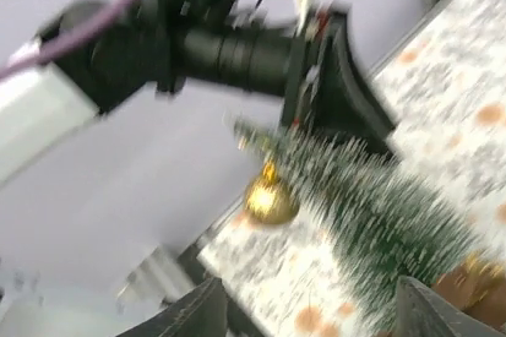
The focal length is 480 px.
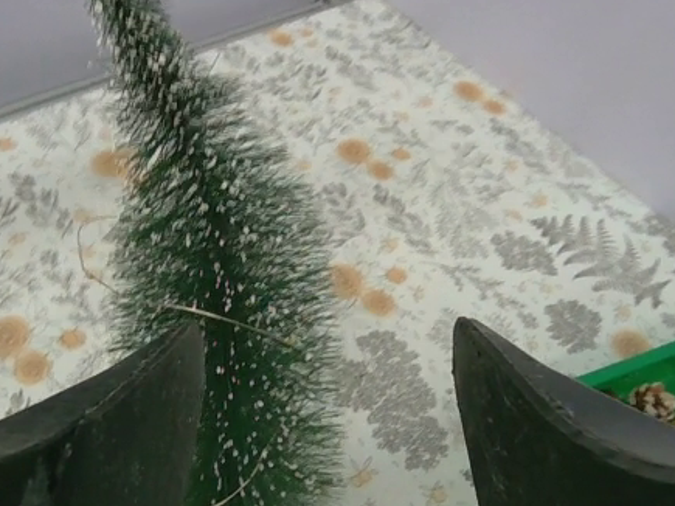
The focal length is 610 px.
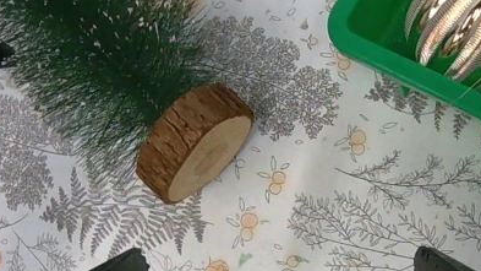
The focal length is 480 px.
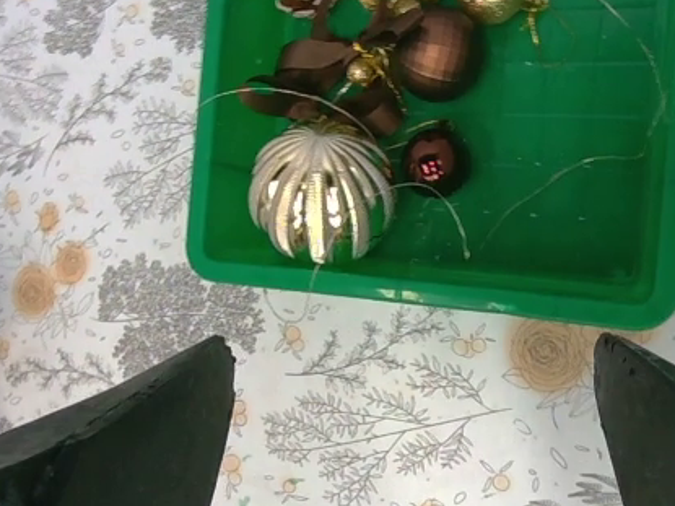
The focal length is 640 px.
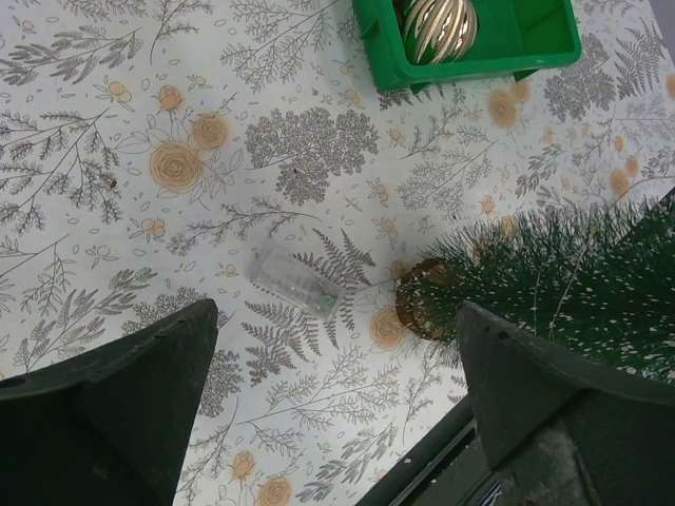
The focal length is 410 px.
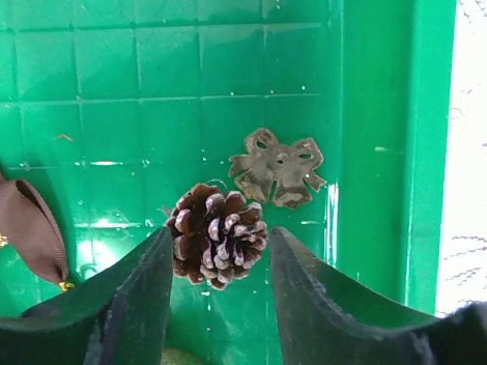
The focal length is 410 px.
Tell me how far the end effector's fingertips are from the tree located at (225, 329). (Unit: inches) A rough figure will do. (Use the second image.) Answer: 3 inches.
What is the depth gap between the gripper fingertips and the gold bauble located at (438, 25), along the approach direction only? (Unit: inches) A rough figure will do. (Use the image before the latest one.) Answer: 12 inches.
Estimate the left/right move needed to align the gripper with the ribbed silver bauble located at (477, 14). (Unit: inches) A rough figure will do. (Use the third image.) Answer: 4 inches right.
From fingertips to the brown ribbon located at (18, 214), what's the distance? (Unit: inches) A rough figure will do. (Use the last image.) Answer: 3 inches.
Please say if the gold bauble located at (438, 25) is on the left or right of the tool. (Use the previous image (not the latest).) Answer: Right.
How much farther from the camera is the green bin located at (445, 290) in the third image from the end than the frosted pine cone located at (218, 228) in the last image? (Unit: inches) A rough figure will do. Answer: 6 inches.
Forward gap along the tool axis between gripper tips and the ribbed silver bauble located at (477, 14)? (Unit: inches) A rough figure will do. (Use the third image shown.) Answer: 5 inches.
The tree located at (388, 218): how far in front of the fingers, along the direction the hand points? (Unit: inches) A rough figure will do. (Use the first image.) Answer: 4 inches.
